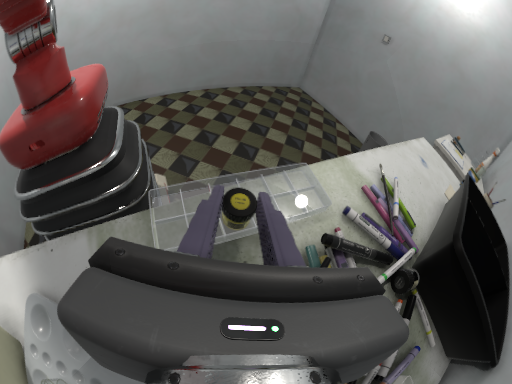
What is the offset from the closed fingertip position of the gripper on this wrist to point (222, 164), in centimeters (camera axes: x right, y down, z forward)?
(-21.6, -19.9, 111.6)

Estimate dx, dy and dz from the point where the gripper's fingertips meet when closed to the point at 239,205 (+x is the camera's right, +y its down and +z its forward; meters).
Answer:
(0.000, 0.006, -0.011)

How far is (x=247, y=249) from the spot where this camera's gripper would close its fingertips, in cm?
6.1

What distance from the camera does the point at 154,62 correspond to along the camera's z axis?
1.422m

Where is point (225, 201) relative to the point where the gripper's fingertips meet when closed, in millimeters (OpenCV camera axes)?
(-14, 2, -12)

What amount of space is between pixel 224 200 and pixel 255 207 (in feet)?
0.107

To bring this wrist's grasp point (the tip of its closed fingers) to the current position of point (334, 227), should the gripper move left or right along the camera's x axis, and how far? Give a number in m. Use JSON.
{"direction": "right", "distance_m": 0.131}

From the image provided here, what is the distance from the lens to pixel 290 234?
12.8cm

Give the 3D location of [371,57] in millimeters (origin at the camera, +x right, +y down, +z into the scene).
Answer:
(1222, -1423, 1439)

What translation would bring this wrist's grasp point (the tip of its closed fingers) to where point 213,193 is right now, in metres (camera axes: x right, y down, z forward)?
(-0.022, -0.006, -0.033)

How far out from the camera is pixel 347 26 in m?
1.473

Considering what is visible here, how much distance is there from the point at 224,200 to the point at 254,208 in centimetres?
3.2

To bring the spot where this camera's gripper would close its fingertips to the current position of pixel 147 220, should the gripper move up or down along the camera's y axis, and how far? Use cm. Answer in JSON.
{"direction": "down", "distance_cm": 2.8}

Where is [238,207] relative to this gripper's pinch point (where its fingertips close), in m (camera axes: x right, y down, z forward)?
(-0.001, 0.008, -0.013)

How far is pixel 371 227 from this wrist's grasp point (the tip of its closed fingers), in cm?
20.5

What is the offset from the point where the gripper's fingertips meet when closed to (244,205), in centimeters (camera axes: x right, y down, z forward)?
(0.5, 0.6, -1.0)

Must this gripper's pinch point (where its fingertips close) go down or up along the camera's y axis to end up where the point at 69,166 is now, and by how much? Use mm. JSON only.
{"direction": "up", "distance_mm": 69}

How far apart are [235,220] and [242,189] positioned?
3.5 cm

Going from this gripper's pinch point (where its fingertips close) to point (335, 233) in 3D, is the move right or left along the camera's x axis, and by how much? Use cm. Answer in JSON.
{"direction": "right", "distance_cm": 12.8}

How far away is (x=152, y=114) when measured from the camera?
1.533 meters
